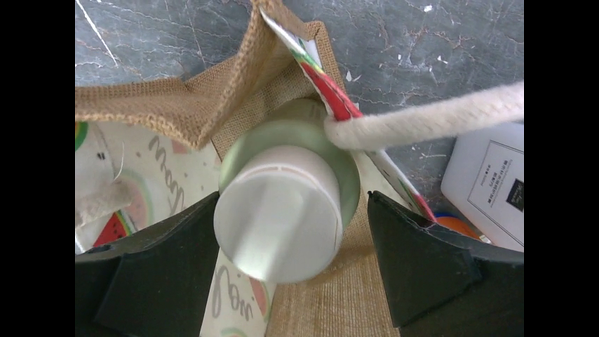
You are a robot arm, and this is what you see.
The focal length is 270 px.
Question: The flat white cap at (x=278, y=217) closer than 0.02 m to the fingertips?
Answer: No

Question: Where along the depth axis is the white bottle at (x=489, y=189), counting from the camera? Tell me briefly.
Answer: The white bottle at (x=489, y=189) sits about 0.178 m away.

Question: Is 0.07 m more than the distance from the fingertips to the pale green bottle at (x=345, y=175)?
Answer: Yes

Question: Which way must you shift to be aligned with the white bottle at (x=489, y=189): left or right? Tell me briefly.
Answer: Right.

